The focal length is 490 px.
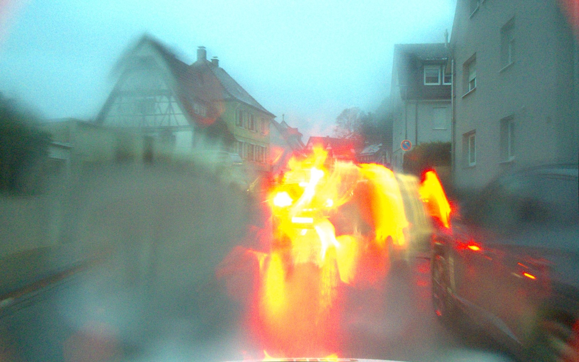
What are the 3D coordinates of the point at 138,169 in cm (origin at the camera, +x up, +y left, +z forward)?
(49, 941, 2939)

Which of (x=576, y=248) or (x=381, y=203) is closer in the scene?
(x=576, y=248)

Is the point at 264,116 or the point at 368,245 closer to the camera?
the point at 368,245

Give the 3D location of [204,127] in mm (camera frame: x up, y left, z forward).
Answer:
(3575, 6662, 36204)

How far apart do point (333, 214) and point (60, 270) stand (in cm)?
631

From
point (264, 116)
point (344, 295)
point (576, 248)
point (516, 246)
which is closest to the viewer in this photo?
point (576, 248)

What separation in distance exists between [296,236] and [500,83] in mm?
8600

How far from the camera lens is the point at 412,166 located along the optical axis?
2715 centimetres

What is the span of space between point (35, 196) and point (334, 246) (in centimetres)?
642

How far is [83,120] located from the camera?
2270 cm

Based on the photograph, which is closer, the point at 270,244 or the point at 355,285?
the point at 355,285

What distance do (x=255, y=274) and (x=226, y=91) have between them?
36568mm

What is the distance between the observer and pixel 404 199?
43.2ft

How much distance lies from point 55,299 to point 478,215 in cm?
511

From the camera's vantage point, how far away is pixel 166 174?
96.8ft

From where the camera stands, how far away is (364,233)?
1333 cm

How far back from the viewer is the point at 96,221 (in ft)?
51.7

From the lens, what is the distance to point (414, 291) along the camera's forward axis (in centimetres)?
693

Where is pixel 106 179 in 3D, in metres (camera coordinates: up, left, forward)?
(-0.08, 10.02, 26.04)

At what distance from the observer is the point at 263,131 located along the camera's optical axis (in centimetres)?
4991

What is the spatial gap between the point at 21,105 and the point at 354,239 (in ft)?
26.8

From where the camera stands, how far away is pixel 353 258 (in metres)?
9.73

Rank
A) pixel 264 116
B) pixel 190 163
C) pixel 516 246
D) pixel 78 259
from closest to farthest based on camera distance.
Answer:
1. pixel 516 246
2. pixel 78 259
3. pixel 190 163
4. pixel 264 116
